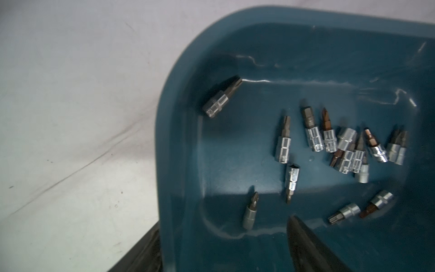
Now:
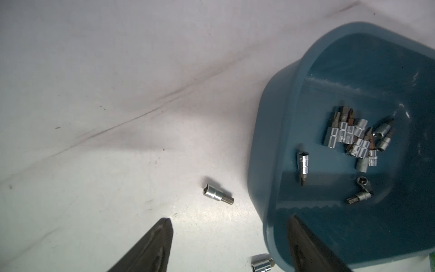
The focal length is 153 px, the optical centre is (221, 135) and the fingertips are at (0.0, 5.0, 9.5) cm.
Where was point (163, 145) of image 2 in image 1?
[120, 188]
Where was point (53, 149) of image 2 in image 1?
[11, 207]
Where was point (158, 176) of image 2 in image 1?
[122, 219]
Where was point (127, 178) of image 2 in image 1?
[90, 225]
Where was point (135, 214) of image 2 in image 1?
[105, 258]
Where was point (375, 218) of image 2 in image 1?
[373, 238]
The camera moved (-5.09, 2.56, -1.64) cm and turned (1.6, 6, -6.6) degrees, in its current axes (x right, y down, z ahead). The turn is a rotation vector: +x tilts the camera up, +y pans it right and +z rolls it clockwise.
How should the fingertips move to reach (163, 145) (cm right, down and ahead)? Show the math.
In image 1: (120, 188)
Lens distortion: small
With the camera's turn undone = (120, 188) rotated by (-1.6, -6, 6.6) degrees = (88, 183)
Parallax in x = 88 - 163 = -75 px
Pixels from centre = 88 - 221 = -133 px
Depth = (focal length · move right - pixels from centre · move ahead) / parallax = (153 · (-5.09) - (-133) · (-1.64)) / (-75) = (-778.77 - 218.12) / (-75) = -996.89 / (-75) = 13.3 cm
Right of the camera = (x - centre x) · depth / focal length = (163 - 221) · 13.3 / 153 = -5.0 cm
Down from the camera = (y - centre y) · depth / focal length = (145 - 135) · 13.3 / 153 = 0.9 cm
Offset = (right, down, depth) - fingertips = (-5.0, 0.9, 13.3) - (0.0, 5.0, 9.5) = (-5.0, -4.1, 3.8) cm
Would the fingertips close on that exact spot? no
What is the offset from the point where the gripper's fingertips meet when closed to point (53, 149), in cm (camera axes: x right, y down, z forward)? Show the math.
In image 1: (11, 207)
Lens distortion: small
With the camera's turn undone = (11, 207) rotated by (-1.6, -6, 6.6) degrees = (-56, 195)
Parallax in x = -56 - 53 = -109 px
Pixels from centre = -56 - 221 = -277 px
Depth = (focal length · move right - pixels from centre · move ahead) / parallax = (153 · (-5.09) - (-277) · (-1.64)) / (-109) = (-778.77 - 454.28) / (-109) = -1233.05 / (-109) = 11.3 cm
Right of the camera = (x - centre x) · depth / focal length = (53 - 221) · 11.3 / 153 = -12.4 cm
Down from the camera = (y - centre y) · depth / focal length = (149 - 135) · 11.3 / 153 = 1.0 cm
Offset = (right, down, depth) - fingertips = (-12.4, 1.0, 11.3) - (0.0, 5.0, 9.5) = (-12.4, -4.0, 1.8) cm
Would the fingertips close on that exact spot? no
